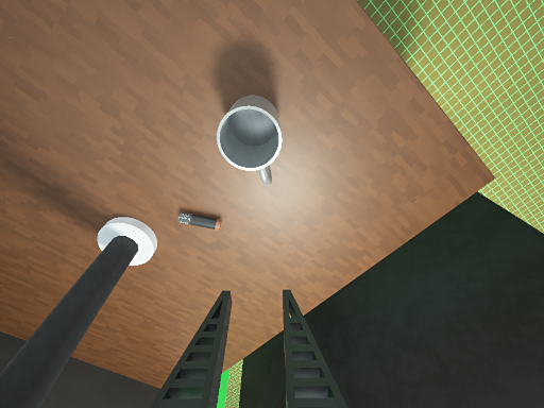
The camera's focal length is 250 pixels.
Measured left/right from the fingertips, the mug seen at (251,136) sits two centimetres left.
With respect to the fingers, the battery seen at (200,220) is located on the left.
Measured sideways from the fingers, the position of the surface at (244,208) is four centimetres left.
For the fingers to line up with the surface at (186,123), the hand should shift eleven centimetres left.
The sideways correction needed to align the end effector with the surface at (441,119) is twenty-four centimetres right.
